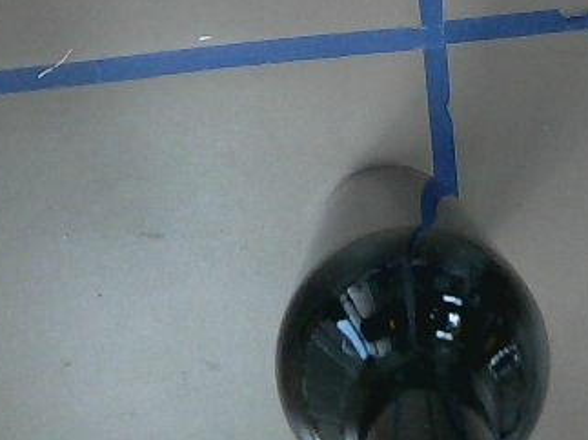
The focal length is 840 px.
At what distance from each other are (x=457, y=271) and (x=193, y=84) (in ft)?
0.610

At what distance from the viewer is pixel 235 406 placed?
393 millimetres

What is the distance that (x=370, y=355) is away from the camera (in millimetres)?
201

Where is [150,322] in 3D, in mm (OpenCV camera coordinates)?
(-63, 45, 388)

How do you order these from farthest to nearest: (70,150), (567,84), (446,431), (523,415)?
(70,150) > (567,84) > (523,415) > (446,431)

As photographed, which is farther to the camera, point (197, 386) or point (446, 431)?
point (197, 386)

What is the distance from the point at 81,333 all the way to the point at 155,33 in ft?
0.451

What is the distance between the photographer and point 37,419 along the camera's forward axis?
1.318 ft

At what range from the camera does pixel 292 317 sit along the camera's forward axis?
0.721 ft

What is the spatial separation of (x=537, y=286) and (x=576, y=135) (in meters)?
0.070

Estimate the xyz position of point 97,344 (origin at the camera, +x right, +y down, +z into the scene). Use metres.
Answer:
(-0.087, 0.055, 0.392)

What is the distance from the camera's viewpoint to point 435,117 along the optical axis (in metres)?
0.357

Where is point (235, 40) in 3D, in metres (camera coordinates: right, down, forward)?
(-0.025, -0.076, 0.358)

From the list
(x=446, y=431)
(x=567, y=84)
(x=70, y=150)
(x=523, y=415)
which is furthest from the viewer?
(x=70, y=150)

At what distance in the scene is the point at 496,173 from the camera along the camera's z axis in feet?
1.181

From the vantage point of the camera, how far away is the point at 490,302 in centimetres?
21.2

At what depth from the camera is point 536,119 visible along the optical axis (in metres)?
0.353

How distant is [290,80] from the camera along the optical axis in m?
0.359

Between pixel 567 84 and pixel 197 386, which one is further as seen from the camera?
pixel 197 386

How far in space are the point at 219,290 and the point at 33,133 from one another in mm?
104

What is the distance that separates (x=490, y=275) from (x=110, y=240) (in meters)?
0.210

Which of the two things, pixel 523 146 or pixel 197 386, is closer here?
pixel 523 146
